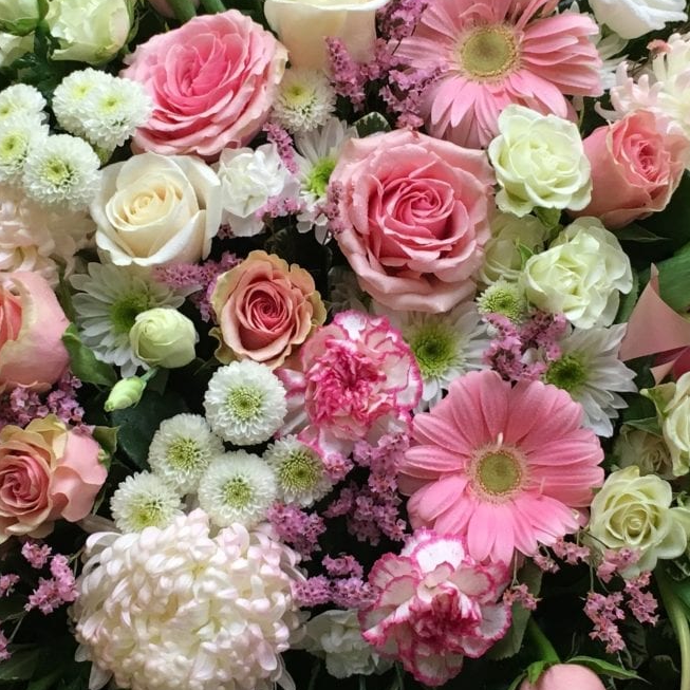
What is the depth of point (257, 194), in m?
0.81
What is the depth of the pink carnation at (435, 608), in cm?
78.5
